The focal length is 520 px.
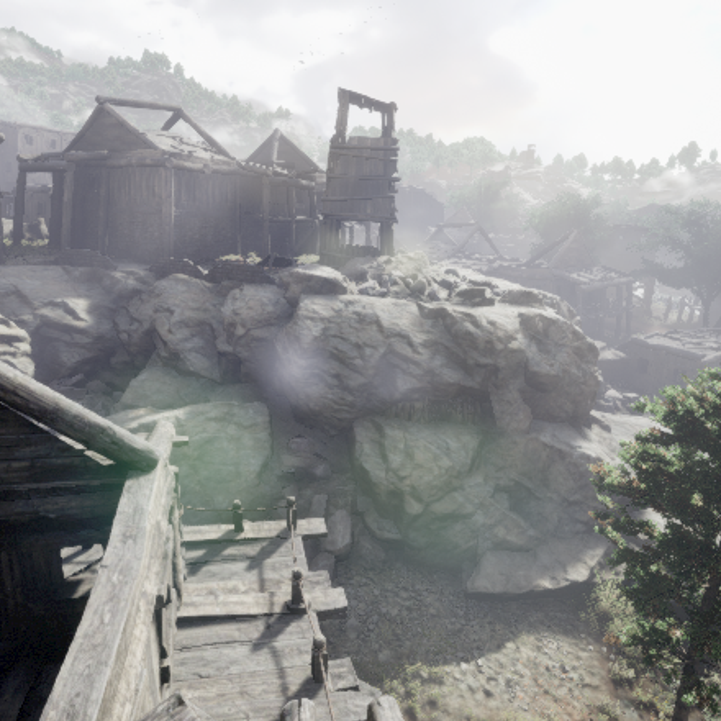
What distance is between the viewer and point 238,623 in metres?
9.29

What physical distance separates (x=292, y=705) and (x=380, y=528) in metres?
10.6

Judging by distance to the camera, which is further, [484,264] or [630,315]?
[630,315]

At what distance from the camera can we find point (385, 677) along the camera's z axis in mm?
11723

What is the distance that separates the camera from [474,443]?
53.9 feet

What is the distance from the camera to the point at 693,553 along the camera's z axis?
29.3 feet

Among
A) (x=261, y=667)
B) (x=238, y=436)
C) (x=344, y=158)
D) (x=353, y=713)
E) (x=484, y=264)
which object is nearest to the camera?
(x=353, y=713)

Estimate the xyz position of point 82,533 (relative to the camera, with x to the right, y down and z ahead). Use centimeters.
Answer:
(-400, 244, 787)

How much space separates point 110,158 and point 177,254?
6775 mm

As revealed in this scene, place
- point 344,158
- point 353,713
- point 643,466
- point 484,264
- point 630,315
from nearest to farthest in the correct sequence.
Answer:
point 353,713 → point 643,466 → point 344,158 → point 484,264 → point 630,315

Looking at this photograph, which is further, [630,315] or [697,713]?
[630,315]

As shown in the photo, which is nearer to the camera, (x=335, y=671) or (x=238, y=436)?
(x=335, y=671)

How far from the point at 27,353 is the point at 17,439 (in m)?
15.8

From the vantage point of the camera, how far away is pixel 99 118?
27220 mm

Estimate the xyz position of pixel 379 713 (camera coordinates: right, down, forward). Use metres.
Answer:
(0.16, 3.00, 4.89)

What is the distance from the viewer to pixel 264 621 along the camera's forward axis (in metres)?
9.38

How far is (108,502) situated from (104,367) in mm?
16894

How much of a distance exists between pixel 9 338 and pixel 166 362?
226 inches

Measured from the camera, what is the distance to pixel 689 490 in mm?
9782

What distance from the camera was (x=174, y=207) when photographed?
1037 inches

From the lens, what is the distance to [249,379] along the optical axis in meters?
19.3

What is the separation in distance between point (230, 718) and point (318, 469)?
9128 millimetres

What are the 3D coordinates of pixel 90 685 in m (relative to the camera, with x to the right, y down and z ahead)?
(-2.13, 2.53, 4.45)
